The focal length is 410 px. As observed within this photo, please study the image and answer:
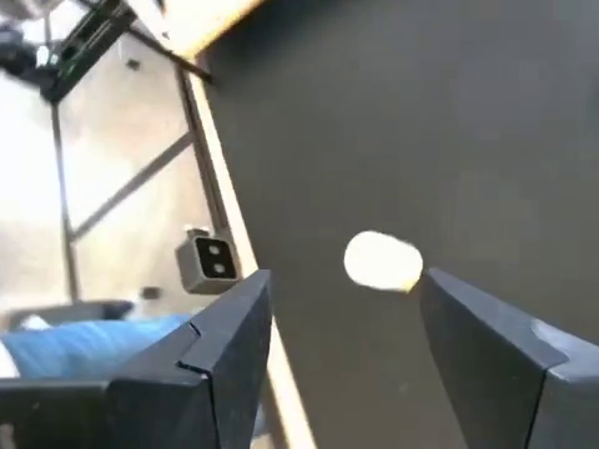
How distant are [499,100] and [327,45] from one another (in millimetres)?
172

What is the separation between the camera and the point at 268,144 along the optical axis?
397 millimetres

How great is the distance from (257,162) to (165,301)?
1.351 metres

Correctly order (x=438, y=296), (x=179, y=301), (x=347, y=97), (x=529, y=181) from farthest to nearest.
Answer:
(x=179, y=301) → (x=347, y=97) → (x=529, y=181) → (x=438, y=296)

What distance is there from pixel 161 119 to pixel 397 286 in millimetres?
1810

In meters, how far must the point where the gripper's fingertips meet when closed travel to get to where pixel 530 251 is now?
0.193

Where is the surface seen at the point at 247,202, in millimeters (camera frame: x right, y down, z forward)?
(-50, -21, 397)

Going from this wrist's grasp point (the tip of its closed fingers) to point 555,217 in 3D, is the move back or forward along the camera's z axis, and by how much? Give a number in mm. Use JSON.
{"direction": "forward", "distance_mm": 137}

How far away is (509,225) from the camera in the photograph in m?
0.260

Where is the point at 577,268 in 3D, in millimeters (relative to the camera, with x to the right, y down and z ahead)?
(166, 26, 234)

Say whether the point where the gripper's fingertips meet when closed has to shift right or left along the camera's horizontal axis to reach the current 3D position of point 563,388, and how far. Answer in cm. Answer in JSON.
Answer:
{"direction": "right", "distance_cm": 2.1}

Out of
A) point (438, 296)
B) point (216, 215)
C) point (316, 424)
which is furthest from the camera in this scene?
point (216, 215)

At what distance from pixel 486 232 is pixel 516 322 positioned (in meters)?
0.215

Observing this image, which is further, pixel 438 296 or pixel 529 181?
pixel 529 181

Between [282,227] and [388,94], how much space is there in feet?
0.479

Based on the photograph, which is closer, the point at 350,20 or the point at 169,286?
the point at 350,20

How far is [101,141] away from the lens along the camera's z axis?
2138mm

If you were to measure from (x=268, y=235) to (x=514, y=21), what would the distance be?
0.257 meters

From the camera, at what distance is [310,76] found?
15.07 inches

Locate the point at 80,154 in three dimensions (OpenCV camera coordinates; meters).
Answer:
(-1.190, -0.384, 2.241)

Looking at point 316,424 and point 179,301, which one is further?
point 179,301

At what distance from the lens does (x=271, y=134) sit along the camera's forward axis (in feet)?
1.304

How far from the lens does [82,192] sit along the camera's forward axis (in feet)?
7.063

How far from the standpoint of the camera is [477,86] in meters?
0.289

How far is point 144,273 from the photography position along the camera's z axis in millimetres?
1718

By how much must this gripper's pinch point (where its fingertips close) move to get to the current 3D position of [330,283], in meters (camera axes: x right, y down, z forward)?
(0.010, 0.030, 0.220)

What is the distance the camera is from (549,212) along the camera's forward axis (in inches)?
9.75
